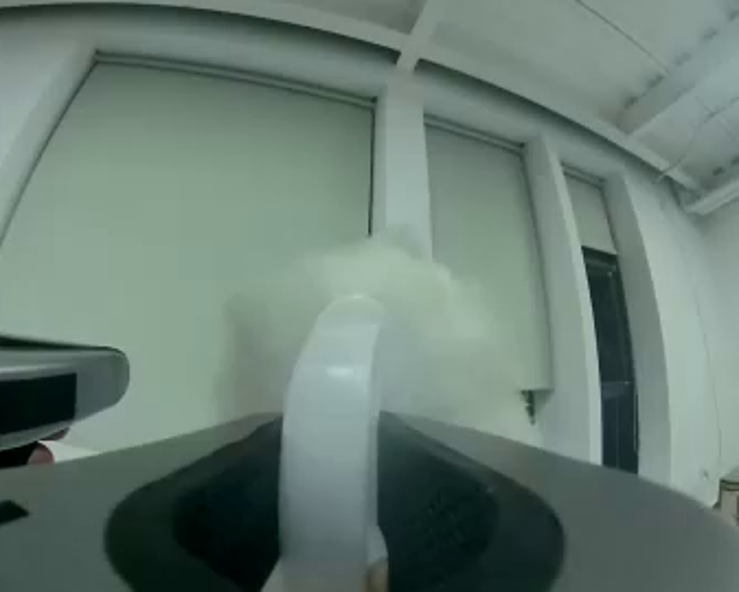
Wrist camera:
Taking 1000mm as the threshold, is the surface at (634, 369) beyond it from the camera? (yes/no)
Yes.
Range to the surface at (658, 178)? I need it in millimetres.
Roughly 2207mm.
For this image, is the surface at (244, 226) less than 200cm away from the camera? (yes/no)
Yes.
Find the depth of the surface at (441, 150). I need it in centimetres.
Close to 168.7cm.
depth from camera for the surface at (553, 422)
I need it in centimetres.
Close to 156.0cm.
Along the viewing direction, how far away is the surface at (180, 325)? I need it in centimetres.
It's about 109.5cm away.
